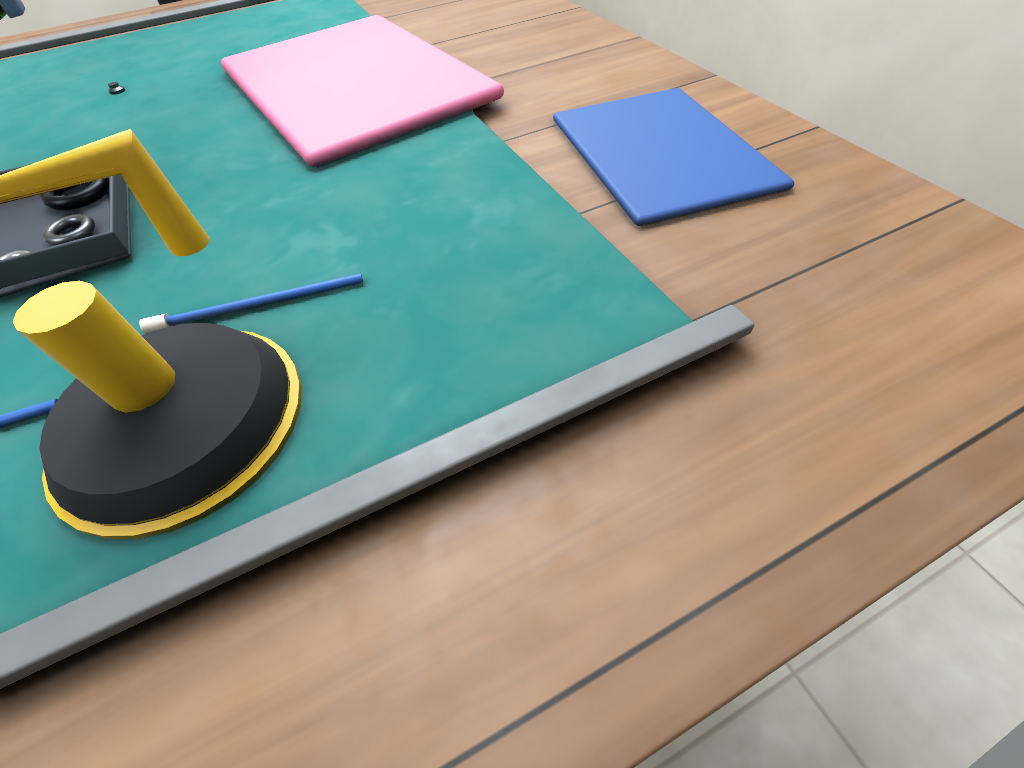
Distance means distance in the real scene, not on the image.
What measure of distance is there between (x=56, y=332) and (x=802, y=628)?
31.3cm

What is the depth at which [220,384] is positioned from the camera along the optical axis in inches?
9.60

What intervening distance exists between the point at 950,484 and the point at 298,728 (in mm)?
298

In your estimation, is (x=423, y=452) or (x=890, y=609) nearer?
(x=423, y=452)

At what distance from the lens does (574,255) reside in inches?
12.93

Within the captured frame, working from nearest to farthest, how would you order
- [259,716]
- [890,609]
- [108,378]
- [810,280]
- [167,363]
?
[259,716]
[108,378]
[167,363]
[810,280]
[890,609]

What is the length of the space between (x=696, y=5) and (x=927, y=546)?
1.77 meters

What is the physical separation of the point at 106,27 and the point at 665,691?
960mm

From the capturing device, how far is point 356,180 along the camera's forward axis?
0.40 metres

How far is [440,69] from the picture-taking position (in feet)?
1.62

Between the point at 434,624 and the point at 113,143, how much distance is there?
21.4 centimetres

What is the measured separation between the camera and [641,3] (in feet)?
5.41

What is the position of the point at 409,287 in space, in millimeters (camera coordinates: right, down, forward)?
(-66, -62, 319)

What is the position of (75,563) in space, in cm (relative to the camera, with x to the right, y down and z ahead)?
(-19.5, 8.0, 22.0)

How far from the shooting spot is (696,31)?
1498 millimetres

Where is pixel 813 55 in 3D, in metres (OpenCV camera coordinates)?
(0.746, -0.813, 1.220)

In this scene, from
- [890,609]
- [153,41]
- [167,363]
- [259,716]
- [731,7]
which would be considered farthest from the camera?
[731,7]

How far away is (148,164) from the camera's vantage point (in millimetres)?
178

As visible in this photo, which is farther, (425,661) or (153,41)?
(153,41)

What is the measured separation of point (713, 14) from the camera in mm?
1423

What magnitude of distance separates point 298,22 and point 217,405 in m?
0.65

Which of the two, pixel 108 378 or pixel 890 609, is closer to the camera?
pixel 108 378

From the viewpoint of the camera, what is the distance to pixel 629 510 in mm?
229
